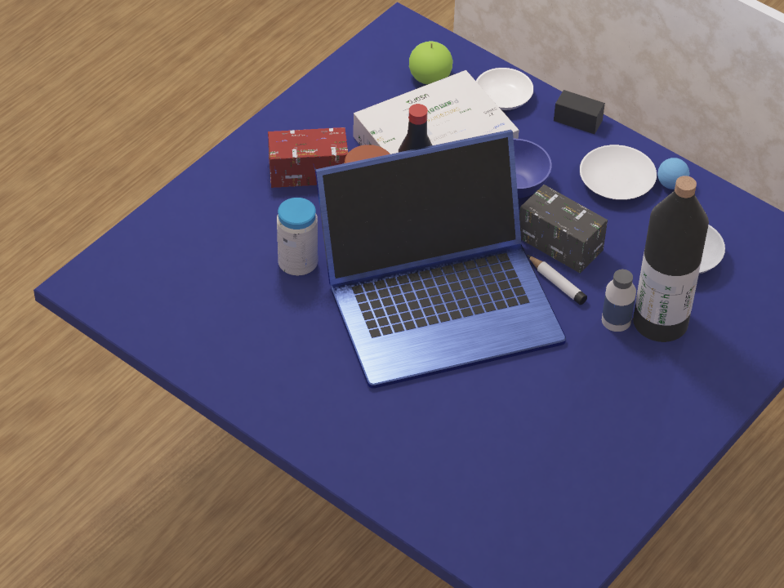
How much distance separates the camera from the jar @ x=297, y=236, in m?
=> 3.15
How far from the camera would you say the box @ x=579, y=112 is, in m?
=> 3.43
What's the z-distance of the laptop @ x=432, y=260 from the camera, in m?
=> 3.23
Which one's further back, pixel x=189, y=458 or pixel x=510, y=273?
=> pixel x=189, y=458
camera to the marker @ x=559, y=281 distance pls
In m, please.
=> 3.20
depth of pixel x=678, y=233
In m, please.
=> 2.97
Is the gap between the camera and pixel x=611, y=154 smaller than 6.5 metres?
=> yes
